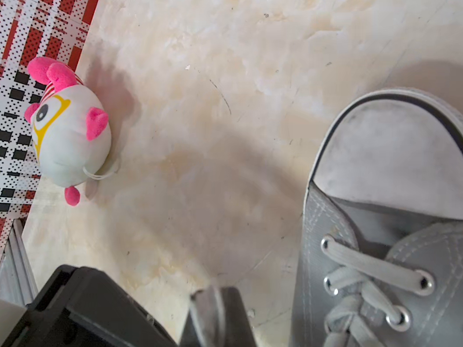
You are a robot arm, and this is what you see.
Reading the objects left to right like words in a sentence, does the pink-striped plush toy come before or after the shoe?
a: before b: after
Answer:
a
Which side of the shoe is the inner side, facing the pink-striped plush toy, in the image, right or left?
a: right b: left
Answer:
b
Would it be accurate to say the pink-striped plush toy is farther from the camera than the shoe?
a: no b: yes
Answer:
b
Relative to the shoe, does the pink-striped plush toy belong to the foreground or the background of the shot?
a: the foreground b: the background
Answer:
b
